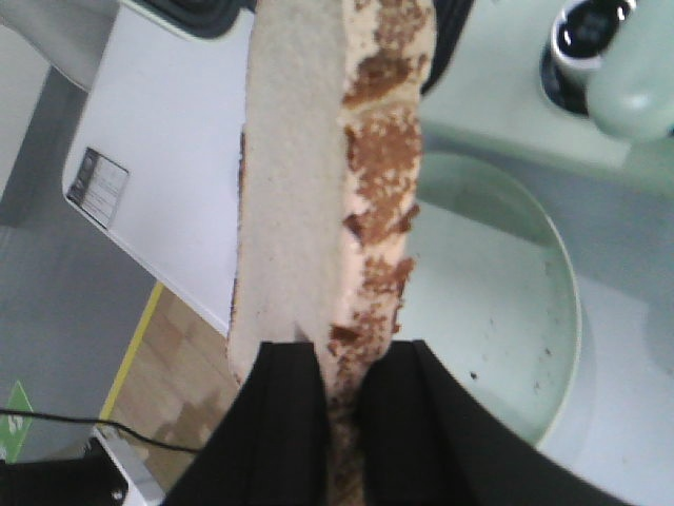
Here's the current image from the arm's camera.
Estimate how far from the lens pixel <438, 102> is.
It's roughly 26.0 cm from the lens.
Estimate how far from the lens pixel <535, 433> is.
It's roughly 24.1 cm from the lens.
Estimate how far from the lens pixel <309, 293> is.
It's roughly 10.5 cm from the lens.
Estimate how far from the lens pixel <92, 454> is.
It's roughly 48.9 cm from the lens.
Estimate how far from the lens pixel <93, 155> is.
It's roughly 62.8 cm from the lens.
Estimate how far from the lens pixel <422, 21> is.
It's roughly 8.5 cm from the lens.
